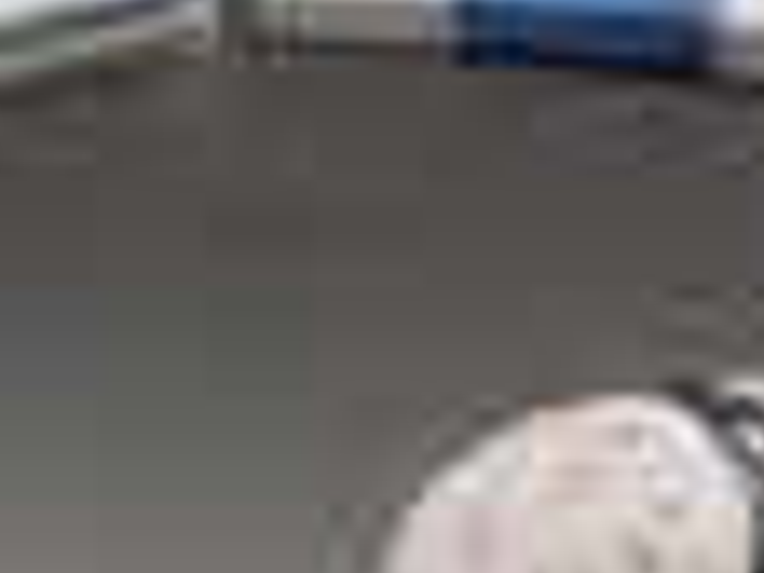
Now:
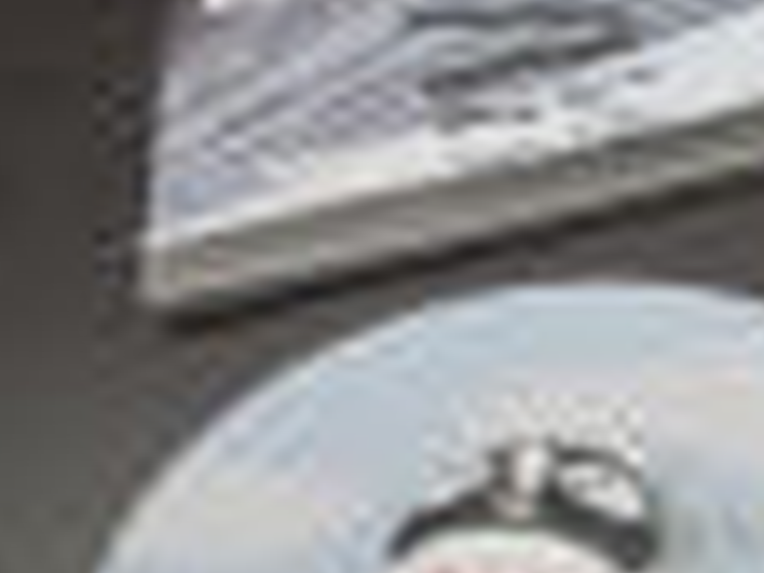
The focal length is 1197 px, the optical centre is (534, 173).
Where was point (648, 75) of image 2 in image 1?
out of view
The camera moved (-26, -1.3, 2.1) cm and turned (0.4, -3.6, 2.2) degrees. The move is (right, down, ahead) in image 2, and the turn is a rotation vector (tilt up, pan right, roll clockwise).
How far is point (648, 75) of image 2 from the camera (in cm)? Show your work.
Same point in image 1: out of view, so can't triangulate
Depth by eye ≈ 41.7 cm
